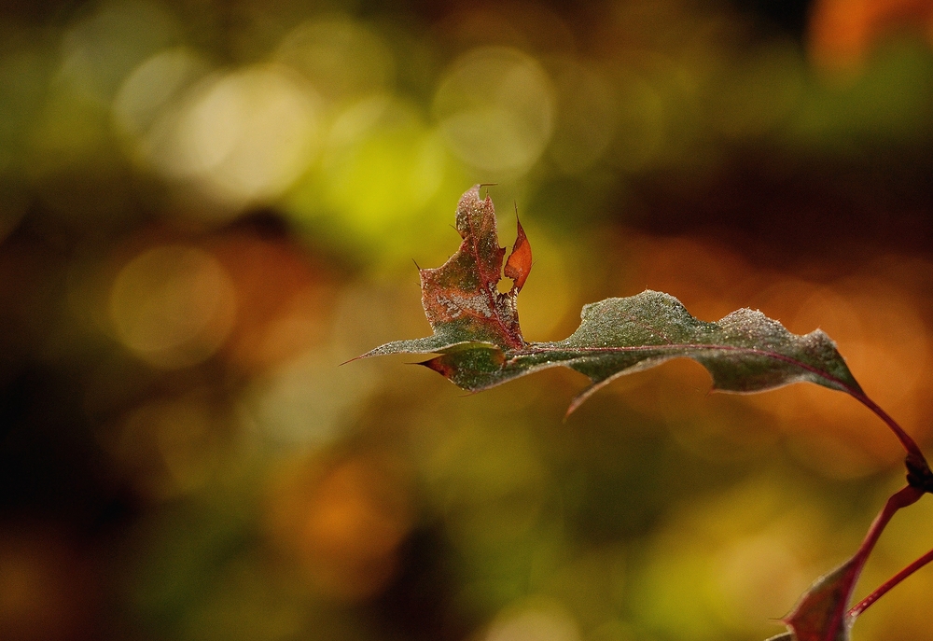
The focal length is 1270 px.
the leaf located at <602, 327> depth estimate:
20.0 centimetres
